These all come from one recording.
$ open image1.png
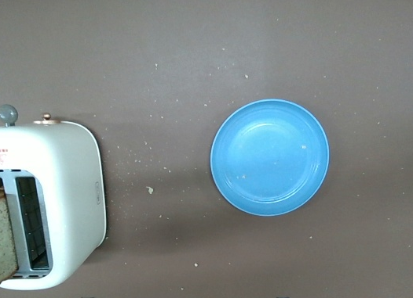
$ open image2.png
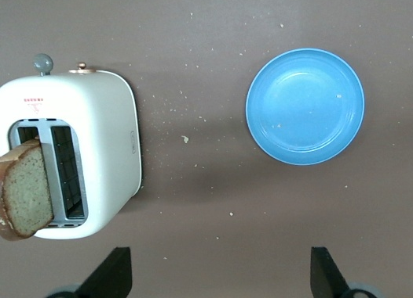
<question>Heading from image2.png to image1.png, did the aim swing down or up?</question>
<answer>Up.</answer>
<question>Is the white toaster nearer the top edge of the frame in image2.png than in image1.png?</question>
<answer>Yes.</answer>
